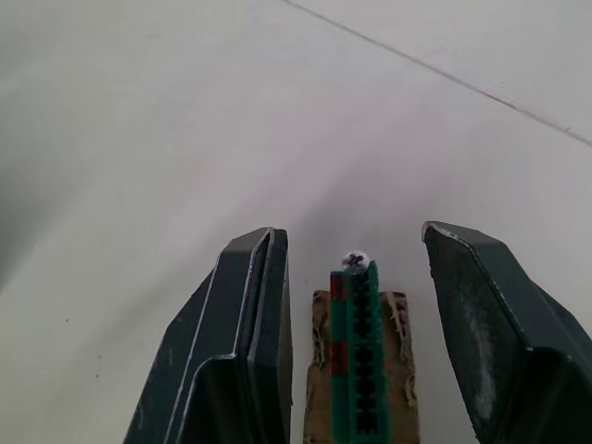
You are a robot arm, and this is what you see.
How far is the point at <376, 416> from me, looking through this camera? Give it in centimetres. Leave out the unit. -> 8
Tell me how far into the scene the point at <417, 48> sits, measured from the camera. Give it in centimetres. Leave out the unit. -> 18
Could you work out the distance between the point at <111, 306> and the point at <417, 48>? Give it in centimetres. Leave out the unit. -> 16
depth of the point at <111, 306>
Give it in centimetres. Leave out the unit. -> 12
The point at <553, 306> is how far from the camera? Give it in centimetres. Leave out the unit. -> 6
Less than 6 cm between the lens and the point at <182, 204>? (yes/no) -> no
